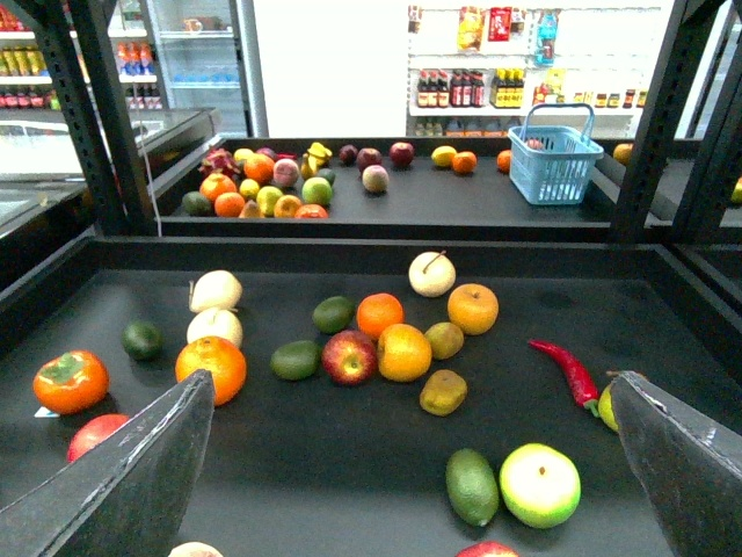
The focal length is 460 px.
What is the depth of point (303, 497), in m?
0.540
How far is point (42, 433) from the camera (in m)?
0.625
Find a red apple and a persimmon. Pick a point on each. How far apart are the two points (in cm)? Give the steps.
Red apple: at (349, 356), depth ≈ 66.7 cm
Persimmon: at (70, 381), depth ≈ 62.1 cm
Offset in the image plane ≈ 37.8 cm
Depth offset = 66.7 - 62.1 = 4.6 cm
Distance = √(offset in the image plane² + depth offset²) = √(37.8² + 4.6²) = 38.1 cm
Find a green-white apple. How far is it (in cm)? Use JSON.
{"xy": [542, 483], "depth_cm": 48.9}
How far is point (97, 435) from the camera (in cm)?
52.7
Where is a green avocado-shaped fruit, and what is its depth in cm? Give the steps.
Position in the image: (472, 485)
Edges: (447, 494), (495, 482)
Apparent size = √((495 - 447)² + (494 - 482)²) = 49 px
Real size ≈ 5.6 cm
Distance from the camera = focal length · real size / apparent size = 460 · 5.6 / 49 = 52.6 cm
